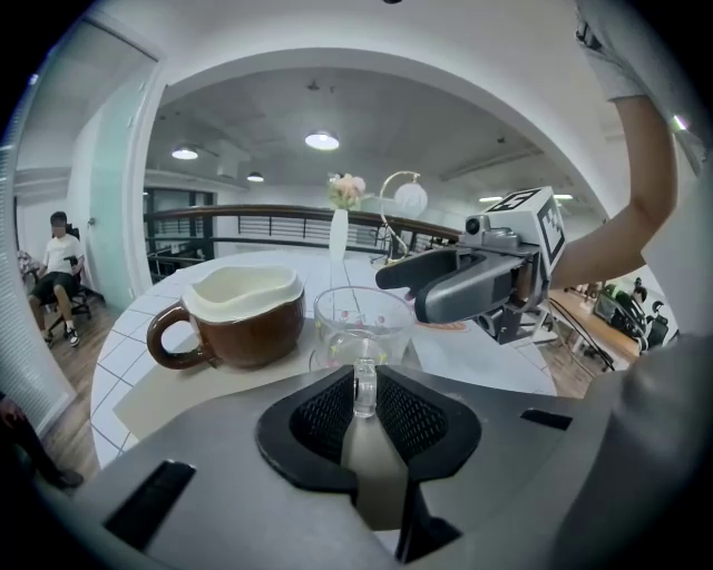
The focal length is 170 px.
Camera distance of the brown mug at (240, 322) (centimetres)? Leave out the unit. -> 9.0
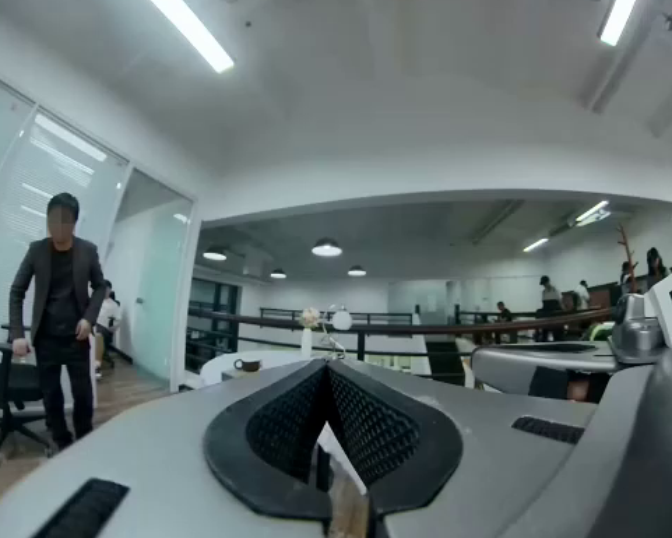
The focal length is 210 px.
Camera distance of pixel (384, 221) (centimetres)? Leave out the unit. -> 498.1
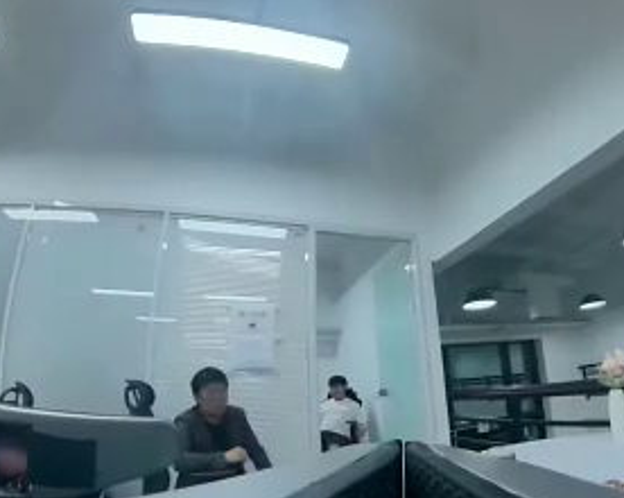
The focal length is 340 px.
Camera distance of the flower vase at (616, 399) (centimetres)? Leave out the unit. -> 83.3
